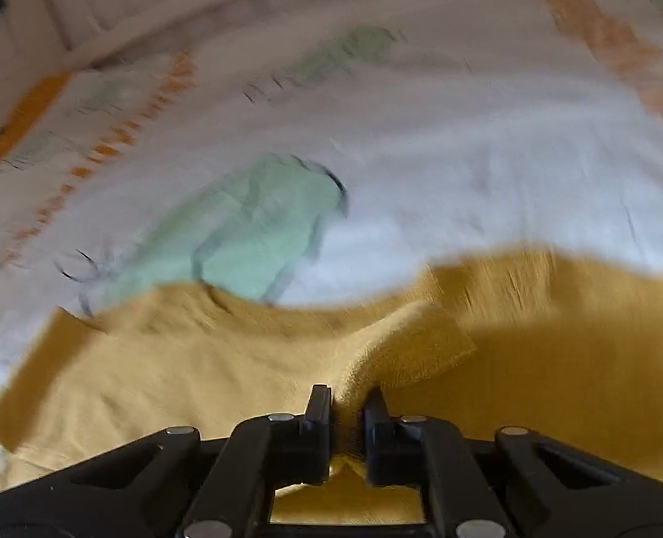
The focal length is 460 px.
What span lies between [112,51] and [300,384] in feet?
4.02

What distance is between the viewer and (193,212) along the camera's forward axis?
1.432 ft

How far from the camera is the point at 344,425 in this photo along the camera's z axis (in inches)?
4.58

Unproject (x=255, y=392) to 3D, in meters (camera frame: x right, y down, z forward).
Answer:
(-0.038, 0.060, 0.220)

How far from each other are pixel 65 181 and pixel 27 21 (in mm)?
746

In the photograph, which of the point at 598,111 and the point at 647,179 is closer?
the point at 647,179

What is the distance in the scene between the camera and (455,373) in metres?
0.18

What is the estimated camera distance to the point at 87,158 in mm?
736

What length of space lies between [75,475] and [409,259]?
0.22 metres

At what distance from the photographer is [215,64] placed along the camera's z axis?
0.90 m

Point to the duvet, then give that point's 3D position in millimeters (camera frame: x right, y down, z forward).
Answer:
[497, 145], at (127, -96, 332)

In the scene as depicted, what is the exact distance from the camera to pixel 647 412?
141 millimetres

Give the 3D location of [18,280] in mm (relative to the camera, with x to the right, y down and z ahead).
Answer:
(-384, 9, 471)

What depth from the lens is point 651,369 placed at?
153mm

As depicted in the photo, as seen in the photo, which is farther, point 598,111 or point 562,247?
point 598,111

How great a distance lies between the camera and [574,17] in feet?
1.87

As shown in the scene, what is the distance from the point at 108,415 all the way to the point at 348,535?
0.24m

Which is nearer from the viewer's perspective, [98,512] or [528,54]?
[98,512]
